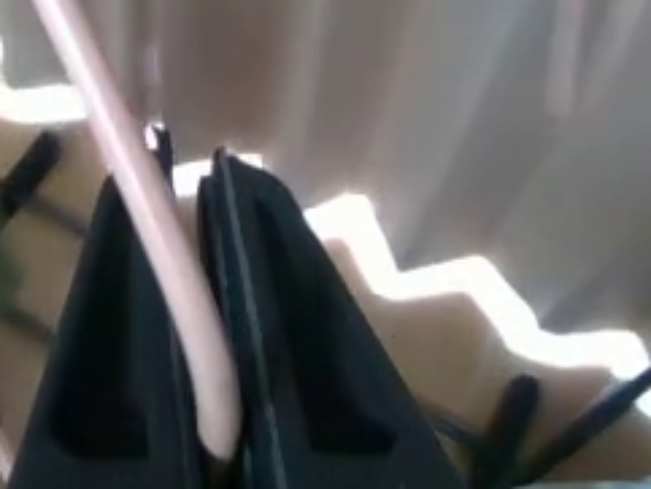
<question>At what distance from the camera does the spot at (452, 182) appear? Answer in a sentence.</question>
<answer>That's 1.070 m.</answer>
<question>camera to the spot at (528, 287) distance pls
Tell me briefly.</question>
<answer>1.202 m, roughly.</answer>
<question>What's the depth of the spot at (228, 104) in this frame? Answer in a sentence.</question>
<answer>It's 1.064 m away.</answer>
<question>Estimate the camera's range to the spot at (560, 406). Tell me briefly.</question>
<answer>1.178 m.</answer>
